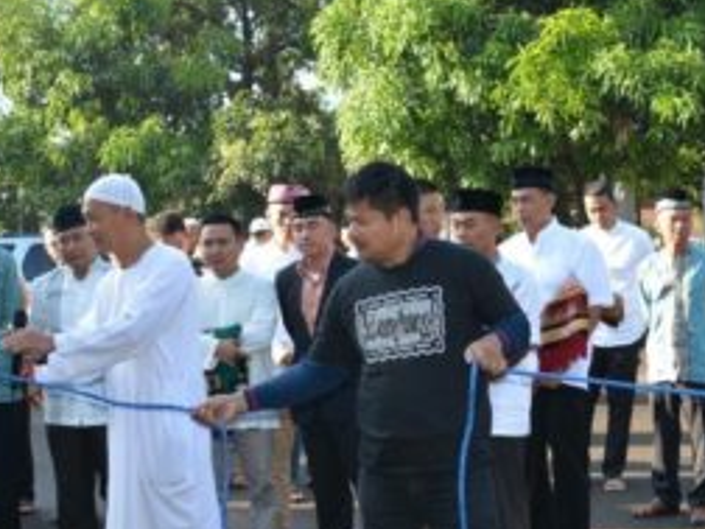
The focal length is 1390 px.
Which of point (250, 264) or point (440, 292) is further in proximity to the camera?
point (250, 264)

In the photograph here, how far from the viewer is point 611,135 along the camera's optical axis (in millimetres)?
17536

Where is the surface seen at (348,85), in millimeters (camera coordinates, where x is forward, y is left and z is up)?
(19937, 51, 2539)

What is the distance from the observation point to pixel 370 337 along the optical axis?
4.88m

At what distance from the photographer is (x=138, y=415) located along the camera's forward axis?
18.5 feet

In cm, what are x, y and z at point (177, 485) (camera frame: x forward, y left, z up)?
(559, 70, -88)

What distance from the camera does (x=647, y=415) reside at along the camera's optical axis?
13.0 m

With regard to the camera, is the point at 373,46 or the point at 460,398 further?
the point at 373,46

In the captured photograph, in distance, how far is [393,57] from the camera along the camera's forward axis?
58.4 feet

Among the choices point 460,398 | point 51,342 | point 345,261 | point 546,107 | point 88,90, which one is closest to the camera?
point 460,398

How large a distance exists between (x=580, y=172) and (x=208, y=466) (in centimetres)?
1343

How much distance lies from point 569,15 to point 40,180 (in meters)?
11.1

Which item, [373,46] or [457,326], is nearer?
[457,326]

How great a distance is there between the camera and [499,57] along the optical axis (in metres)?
17.0

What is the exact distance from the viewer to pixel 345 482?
7.54 metres

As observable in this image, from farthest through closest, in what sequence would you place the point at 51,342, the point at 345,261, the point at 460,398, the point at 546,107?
the point at 546,107, the point at 345,261, the point at 51,342, the point at 460,398

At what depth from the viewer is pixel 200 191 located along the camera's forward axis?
24.3 m

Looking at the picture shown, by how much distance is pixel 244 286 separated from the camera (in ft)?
26.4

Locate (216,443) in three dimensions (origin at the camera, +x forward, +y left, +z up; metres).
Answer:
(8.90, 0.86, -1.14)

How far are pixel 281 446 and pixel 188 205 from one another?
55.1 feet

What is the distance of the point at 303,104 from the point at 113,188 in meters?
20.0

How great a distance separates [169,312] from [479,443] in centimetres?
149

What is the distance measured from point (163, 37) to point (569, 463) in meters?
19.9
